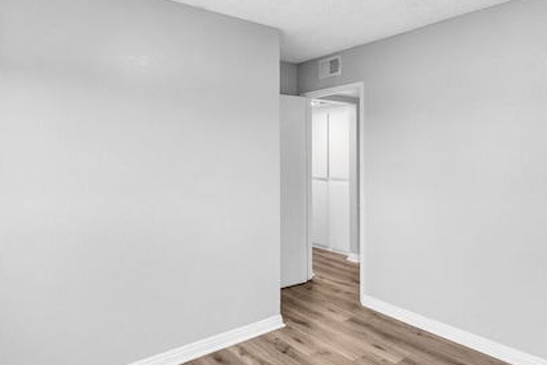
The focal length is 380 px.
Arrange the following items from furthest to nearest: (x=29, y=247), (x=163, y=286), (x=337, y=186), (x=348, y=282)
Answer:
1. (x=337, y=186)
2. (x=348, y=282)
3. (x=163, y=286)
4. (x=29, y=247)

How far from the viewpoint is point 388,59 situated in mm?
3553

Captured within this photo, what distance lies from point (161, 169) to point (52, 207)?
71 centimetres

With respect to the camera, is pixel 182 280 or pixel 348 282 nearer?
pixel 182 280

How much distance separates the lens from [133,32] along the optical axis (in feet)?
8.26

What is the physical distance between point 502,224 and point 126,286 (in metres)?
2.72

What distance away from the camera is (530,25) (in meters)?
2.65

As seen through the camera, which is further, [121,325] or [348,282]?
[348,282]

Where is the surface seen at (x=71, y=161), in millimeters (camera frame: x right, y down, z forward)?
(-1234, -129, 2292)

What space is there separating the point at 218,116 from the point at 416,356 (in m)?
2.35

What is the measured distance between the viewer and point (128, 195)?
2510 mm

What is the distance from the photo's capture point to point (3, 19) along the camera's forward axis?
81.6 inches

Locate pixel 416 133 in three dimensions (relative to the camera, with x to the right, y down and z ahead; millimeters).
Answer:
(1260, -434, 3373)

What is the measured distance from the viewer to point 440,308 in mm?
3236

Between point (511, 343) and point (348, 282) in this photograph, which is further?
point (348, 282)

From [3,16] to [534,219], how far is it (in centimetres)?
357

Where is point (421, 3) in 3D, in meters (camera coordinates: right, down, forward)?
(1.08, -1.31, 2.77)

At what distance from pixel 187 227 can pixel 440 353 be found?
2129mm

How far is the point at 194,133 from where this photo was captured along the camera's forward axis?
2.81 meters

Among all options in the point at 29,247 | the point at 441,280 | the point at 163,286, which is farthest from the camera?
the point at 441,280

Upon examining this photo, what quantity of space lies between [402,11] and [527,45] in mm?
896

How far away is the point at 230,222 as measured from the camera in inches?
120

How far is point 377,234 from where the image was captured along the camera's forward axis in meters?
3.72
